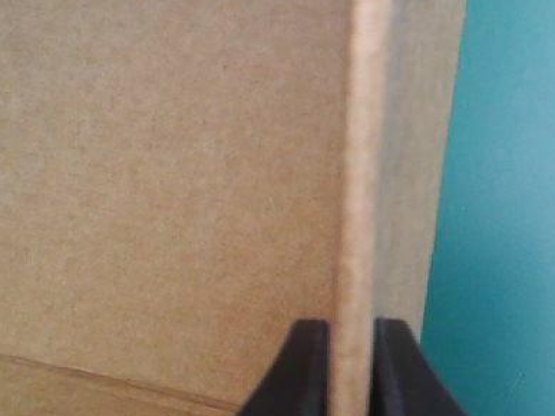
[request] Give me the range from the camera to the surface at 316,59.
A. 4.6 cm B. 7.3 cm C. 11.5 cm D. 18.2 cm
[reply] D.
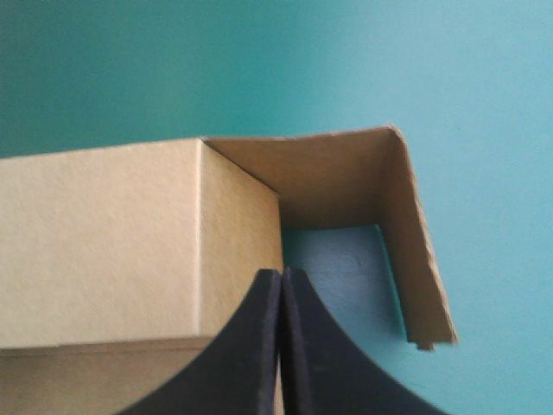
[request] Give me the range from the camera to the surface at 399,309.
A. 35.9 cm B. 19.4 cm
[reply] A.
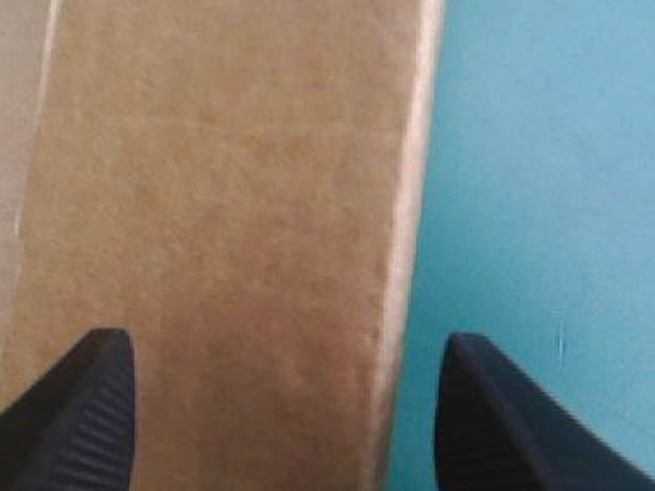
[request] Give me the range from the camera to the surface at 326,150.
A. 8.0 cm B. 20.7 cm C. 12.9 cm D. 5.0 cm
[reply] C.
